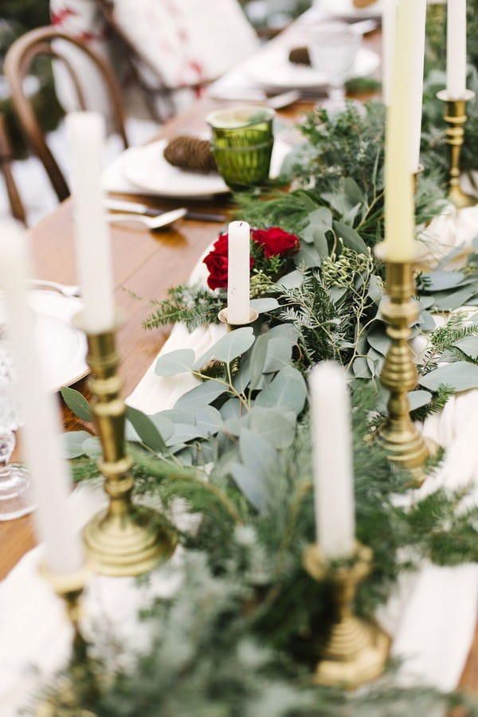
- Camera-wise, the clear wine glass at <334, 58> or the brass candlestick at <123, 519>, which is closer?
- I'd say the brass candlestick.
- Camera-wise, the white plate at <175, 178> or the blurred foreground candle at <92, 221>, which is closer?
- I'd say the blurred foreground candle.
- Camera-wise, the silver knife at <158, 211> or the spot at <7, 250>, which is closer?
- I'd say the spot at <7, 250>.
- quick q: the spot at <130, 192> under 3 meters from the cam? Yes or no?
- yes
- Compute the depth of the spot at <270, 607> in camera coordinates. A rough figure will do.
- Estimated at 0.87 meters.
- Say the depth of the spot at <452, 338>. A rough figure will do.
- About 1.11 meters from the camera.
